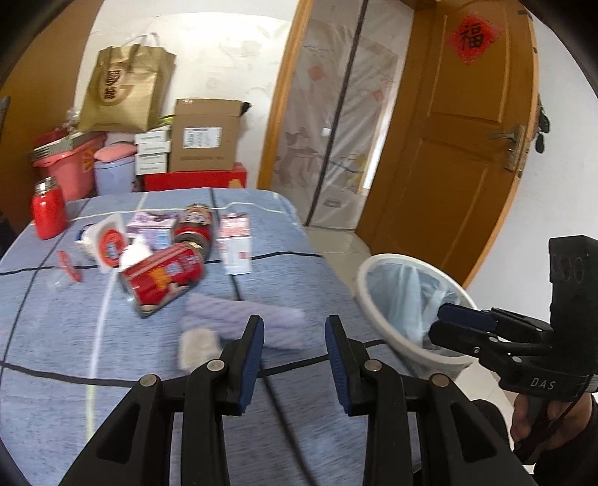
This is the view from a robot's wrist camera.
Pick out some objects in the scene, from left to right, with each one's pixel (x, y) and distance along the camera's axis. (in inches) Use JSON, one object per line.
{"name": "red soda can", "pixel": [150, 284], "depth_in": 7.0}
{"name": "purple box", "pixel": [156, 227], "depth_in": 10.3}
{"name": "red soda can", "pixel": [194, 224], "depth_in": 10.4}
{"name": "brown cardboard box", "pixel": [205, 132], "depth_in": 25.7}
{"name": "red and white box", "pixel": [234, 239], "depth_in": 9.7}
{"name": "purple folded towel", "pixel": [285, 328], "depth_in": 7.6}
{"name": "white trash bin", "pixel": [401, 296], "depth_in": 16.6}

